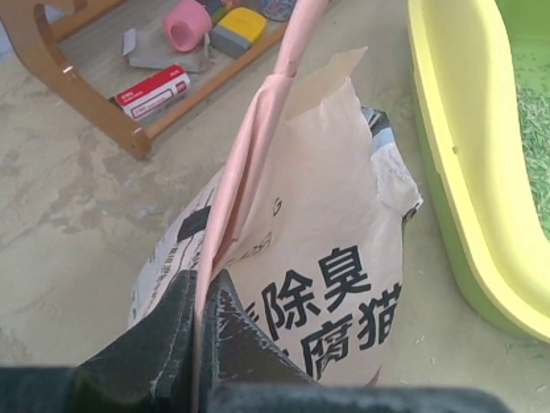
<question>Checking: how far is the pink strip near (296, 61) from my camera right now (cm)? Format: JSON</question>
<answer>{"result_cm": 13.5}</answer>
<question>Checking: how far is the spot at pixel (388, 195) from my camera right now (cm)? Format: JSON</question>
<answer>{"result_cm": 21.0}</answer>
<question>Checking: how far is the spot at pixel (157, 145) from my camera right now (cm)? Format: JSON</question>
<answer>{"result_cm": 46.3}</answer>
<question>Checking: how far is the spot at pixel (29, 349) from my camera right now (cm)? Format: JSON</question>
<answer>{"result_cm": 36.2}</answer>
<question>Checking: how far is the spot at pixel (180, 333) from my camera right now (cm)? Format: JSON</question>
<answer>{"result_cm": 9.9}</answer>
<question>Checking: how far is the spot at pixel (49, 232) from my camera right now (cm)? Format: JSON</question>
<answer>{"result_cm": 40.9}</answer>
